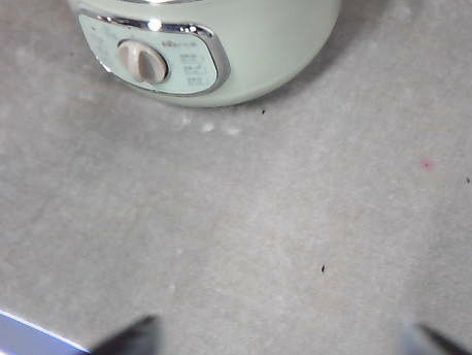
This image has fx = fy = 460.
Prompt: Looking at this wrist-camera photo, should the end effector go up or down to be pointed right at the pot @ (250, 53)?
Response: up

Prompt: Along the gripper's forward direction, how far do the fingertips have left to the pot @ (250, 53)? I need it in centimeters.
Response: 28.2

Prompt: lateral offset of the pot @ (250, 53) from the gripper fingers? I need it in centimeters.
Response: left by 2.9

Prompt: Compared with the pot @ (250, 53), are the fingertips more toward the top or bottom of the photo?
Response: bottom

